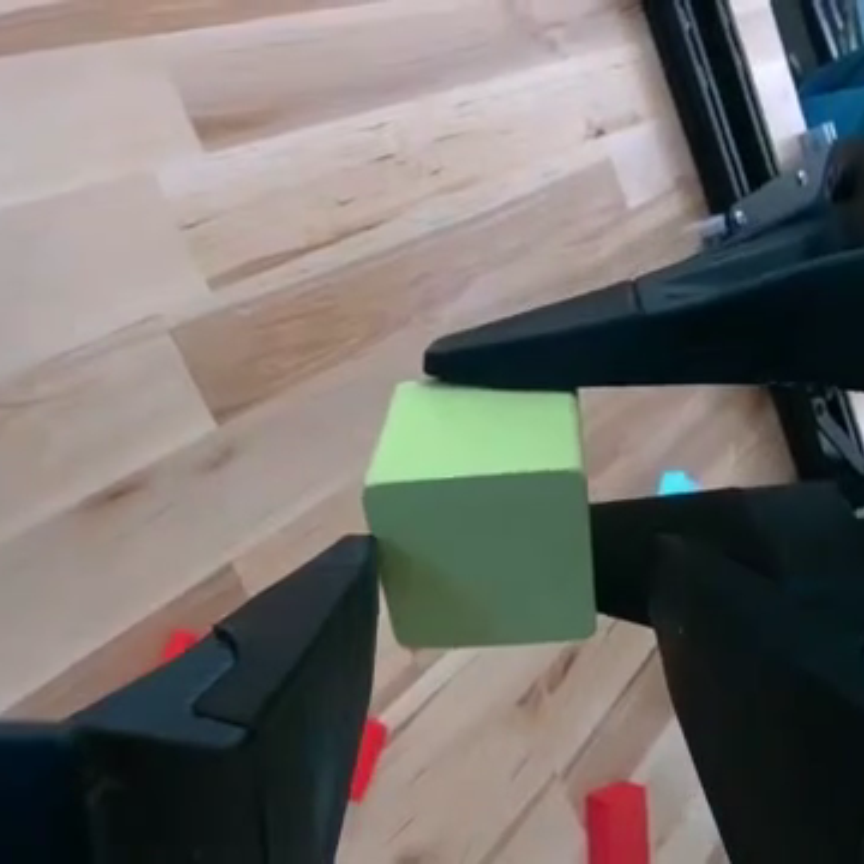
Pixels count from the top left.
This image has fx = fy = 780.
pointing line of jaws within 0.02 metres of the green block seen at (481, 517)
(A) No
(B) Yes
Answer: B
